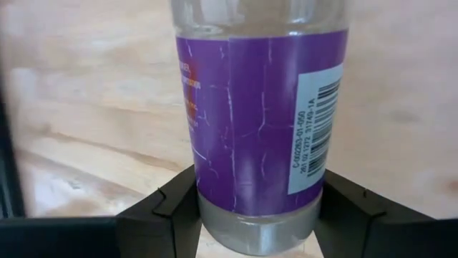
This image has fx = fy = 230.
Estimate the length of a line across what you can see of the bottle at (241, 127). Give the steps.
Real span ≈ 3.8 cm
Edge pixels: (189, 127), (331, 127)
Apparent span = 331 - 189 = 142 px
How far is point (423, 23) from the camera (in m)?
0.116
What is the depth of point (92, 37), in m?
0.256
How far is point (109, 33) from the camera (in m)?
0.241
